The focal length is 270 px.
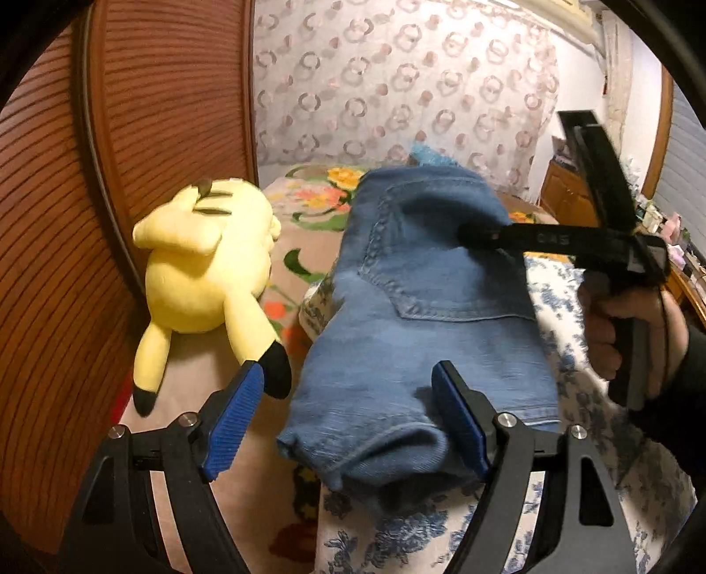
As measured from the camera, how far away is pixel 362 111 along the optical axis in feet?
4.907

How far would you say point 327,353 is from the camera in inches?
5.40

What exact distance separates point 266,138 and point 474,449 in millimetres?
2079

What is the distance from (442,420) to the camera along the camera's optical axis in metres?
0.097

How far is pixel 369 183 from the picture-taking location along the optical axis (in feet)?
0.732

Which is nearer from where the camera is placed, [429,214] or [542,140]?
[429,214]

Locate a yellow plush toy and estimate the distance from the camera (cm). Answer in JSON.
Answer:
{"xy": [208, 264], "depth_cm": 34.2}

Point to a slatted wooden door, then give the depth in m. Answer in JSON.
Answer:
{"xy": [154, 111], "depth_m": 0.362}

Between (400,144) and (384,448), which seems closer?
(384,448)

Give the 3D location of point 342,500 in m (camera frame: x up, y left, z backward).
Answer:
(-0.111, 0.002, -0.118)

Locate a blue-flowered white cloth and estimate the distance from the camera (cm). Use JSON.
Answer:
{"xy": [573, 309], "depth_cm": 23.5}

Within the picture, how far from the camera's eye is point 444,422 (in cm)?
9.5

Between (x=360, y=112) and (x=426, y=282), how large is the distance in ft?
5.880

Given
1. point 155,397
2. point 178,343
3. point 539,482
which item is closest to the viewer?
point 539,482

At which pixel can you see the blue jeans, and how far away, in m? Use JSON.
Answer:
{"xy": [419, 309], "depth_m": 0.161}

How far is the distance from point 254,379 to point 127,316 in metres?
0.560

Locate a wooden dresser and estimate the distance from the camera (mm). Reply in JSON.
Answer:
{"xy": [564, 194], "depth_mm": 1386}

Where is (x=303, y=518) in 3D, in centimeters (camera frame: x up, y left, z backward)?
(-29.1, 5.5, -26.6)

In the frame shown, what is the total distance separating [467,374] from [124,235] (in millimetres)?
571

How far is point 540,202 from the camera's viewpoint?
5.557 ft

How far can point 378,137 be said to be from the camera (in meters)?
1.607

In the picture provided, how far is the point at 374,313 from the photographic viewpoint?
0.516 feet
